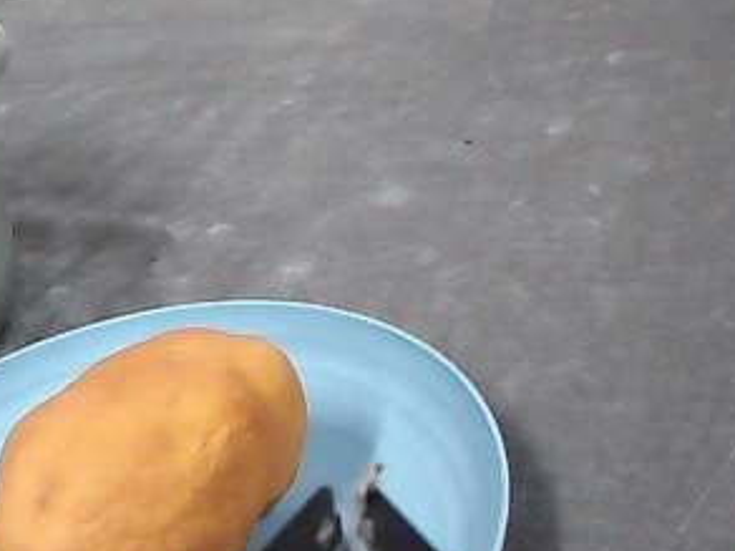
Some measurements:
Input: point (487,280) further than 18cm from cam
Yes or no?
Output: Yes.
Input: Find the distance between point (275,454) and the camera. [cm] No need to be exact.
Output: 29cm from the camera.
Input: which is nearer, point (615,240) or point (154,74)
Output: That's point (615,240).
